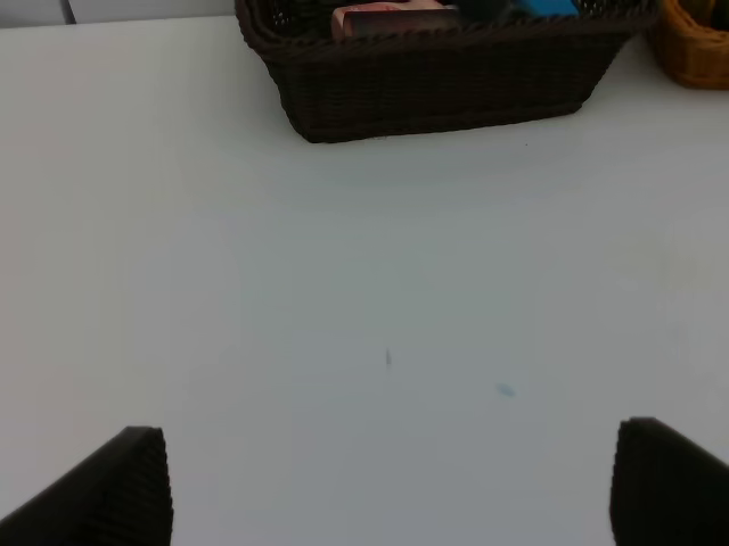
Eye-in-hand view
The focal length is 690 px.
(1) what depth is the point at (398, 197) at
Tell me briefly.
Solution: Depth: 49.8 centimeters.
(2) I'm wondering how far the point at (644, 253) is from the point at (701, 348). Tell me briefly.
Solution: Roughly 7.6 centimeters in a straight line.
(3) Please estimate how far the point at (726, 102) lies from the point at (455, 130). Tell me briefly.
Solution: Straight line: 22.6 centimeters.
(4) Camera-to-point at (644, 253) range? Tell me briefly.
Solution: Roughly 47.0 centimeters.
